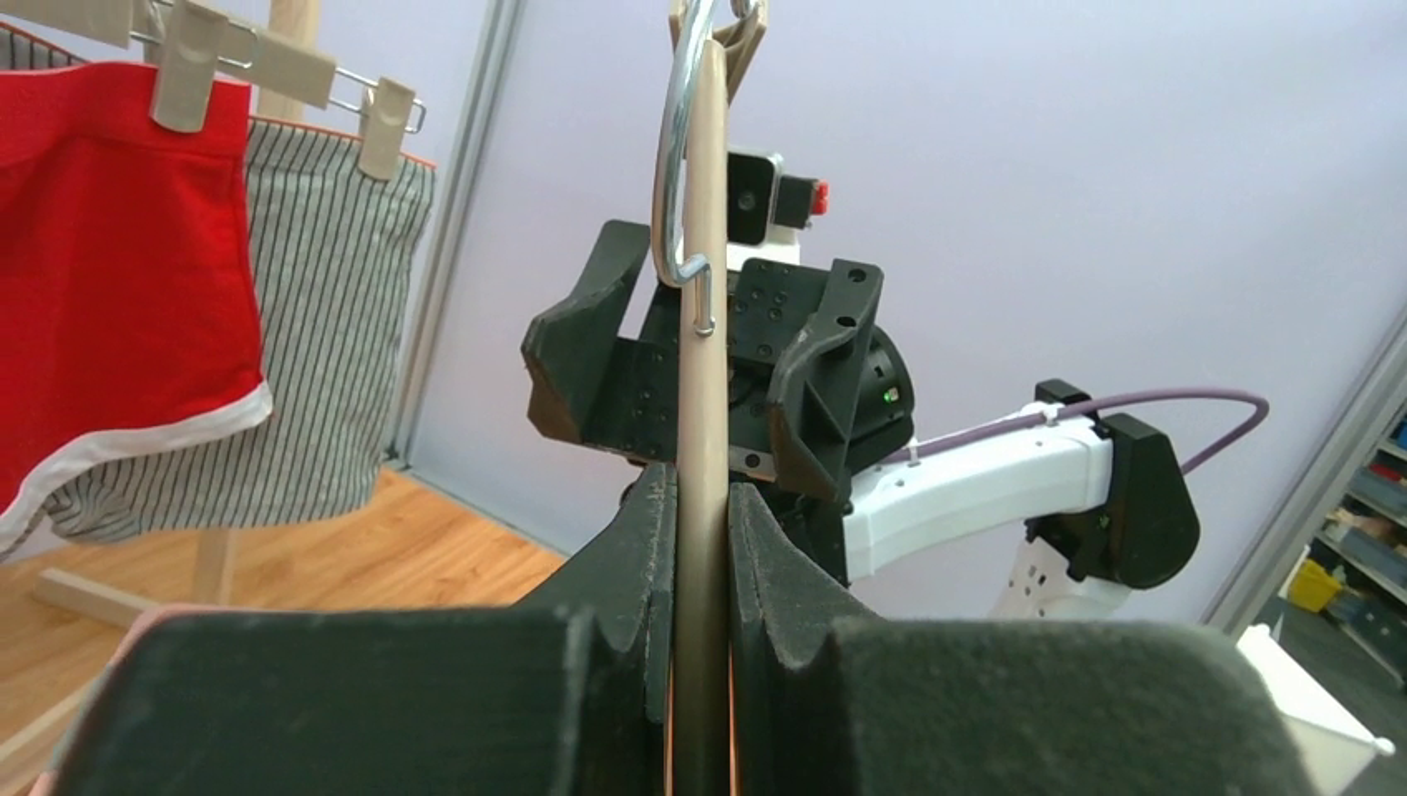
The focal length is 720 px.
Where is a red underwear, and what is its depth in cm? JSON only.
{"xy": [130, 314], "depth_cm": 33.5}
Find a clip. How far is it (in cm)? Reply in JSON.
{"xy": [389, 100], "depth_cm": 40.3}
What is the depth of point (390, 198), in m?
0.42
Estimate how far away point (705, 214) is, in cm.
14.4
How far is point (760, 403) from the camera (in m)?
0.30
